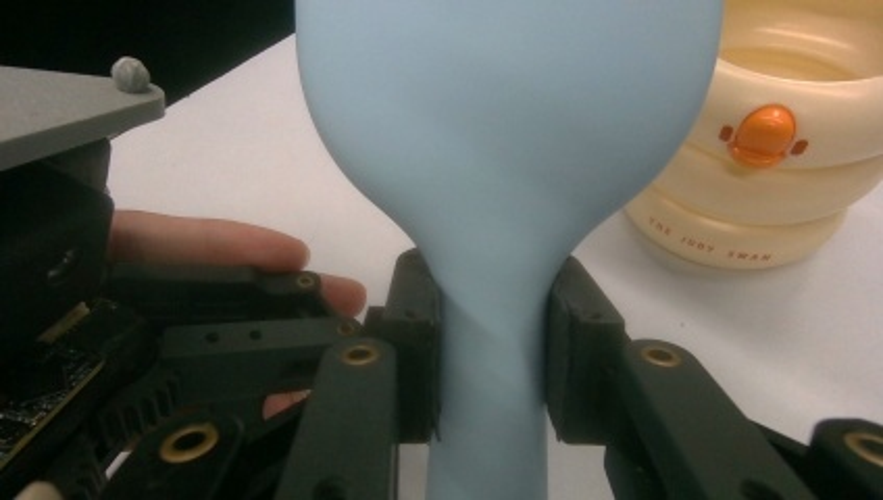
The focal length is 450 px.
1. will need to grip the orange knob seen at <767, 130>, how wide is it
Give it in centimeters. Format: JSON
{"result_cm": 1.7}
